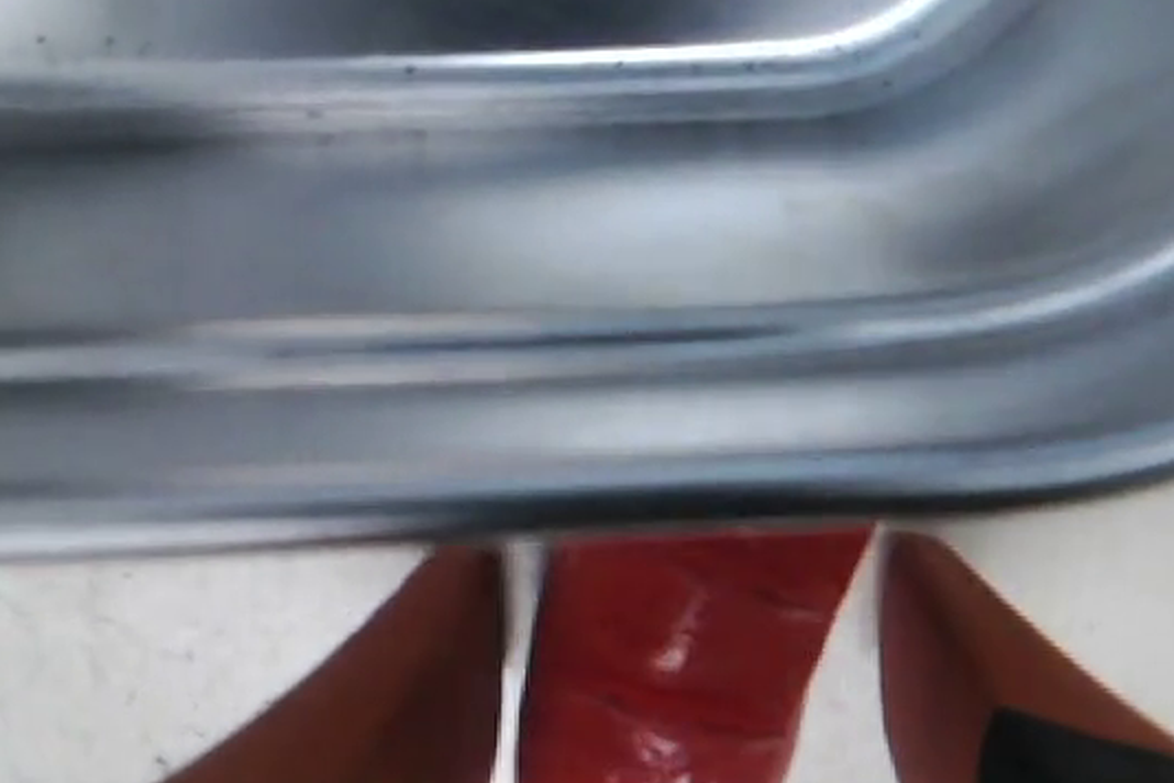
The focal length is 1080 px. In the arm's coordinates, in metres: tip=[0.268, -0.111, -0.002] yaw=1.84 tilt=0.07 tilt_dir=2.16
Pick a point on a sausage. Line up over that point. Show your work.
Sausage: at (678, 645)
Spot straight below the gripper: (693, 625)
Gap right in the picture: about -0.004 m
Gap up in the picture: about 0.016 m
Picture right, in the arm's axes = (cos(yaw), sin(yaw)) = (cos(1.84), sin(1.84)) = (-0.266, 0.964)
Picture up, in the arm's axes = (-sin(yaw), cos(yaw)) = (-0.964, -0.266)
Move = gap right * picture right + gap up * picture up = -0.004 * (-0.266, 0.964) + 0.016 * (-0.964, -0.266) = (-0.014, -0.008) m
Goal = tip + move = (0.268, -0.111) + (-0.014, -0.008) = (0.254, -0.119) m
Length of the move = sqrt((-0.014)^2 + (-0.008)^2) = 0.016 m
Lined up before the move (within 0.02 m)? 0.016 < 0.02, so yes
